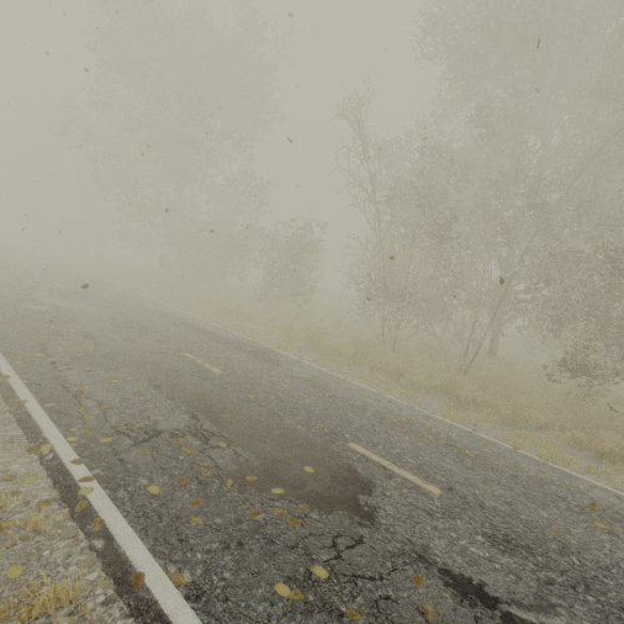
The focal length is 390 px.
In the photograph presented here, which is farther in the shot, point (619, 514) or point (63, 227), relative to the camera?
point (63, 227)

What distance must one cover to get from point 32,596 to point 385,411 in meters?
6.76

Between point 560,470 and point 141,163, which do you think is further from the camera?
point 141,163

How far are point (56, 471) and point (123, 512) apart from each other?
1153 millimetres

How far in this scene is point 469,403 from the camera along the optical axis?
442 inches

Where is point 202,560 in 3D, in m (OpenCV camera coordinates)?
(-0.99, 2.22, 3.56)

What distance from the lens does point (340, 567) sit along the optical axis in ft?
12.5

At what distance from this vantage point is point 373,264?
17.1 meters

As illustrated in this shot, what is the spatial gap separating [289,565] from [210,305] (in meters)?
15.9

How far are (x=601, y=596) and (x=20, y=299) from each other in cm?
1454

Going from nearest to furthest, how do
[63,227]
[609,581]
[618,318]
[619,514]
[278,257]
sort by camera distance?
[609,581] → [619,514] → [618,318] → [278,257] → [63,227]

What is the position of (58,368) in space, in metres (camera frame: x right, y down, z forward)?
(-4.74, 1.04, 7.12)

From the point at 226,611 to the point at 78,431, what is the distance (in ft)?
10.9

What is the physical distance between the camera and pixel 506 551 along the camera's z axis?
4.56 metres

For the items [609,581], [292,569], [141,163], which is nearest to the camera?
[292,569]

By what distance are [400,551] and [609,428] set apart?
9792 mm

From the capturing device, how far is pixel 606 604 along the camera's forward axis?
4088mm

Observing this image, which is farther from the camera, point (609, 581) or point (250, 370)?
point (250, 370)

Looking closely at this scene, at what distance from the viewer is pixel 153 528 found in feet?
12.5

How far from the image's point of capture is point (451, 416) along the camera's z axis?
954 cm

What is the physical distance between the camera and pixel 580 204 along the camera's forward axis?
13.7m
